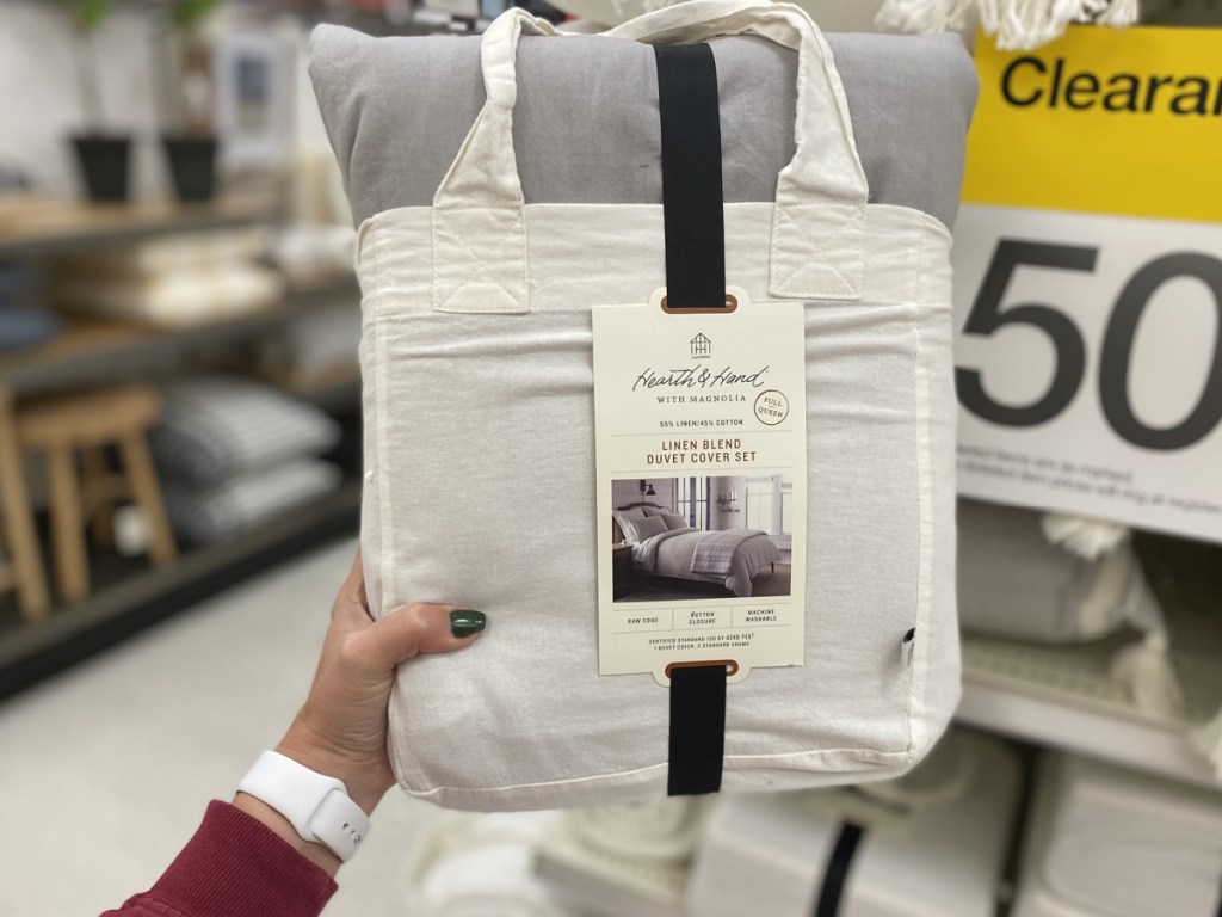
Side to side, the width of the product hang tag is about 4.0 inches.
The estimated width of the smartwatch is 1.3 inches.
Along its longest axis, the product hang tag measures 6.8 inches.
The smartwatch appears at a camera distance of 27.1 inches.
